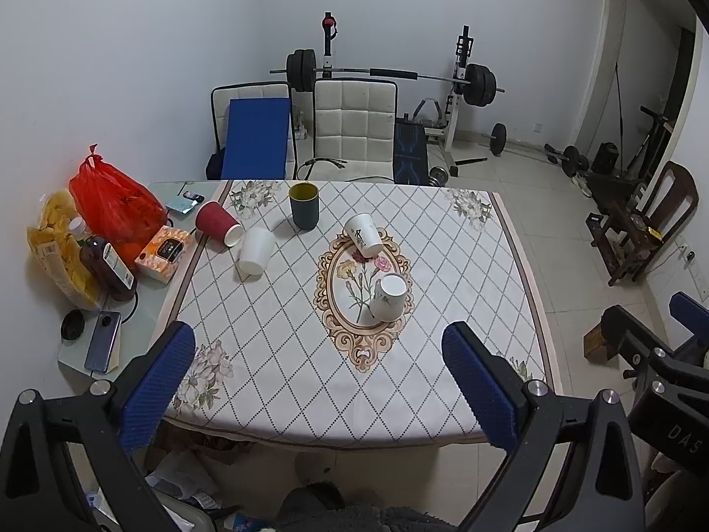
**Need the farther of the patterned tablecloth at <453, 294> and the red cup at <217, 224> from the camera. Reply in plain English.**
The red cup sits farther back.

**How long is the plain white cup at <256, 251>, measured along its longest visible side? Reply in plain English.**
Maybe 0.121 m.

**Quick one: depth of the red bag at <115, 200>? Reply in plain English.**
0.630 m or so.

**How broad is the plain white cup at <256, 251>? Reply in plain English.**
Just about 0.071 m.

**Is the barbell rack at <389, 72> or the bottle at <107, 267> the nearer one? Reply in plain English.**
The bottle is nearer the lens.

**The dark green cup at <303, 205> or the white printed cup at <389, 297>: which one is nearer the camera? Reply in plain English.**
The white printed cup, I think.

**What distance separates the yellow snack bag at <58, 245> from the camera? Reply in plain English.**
Depth: 0.454 m.

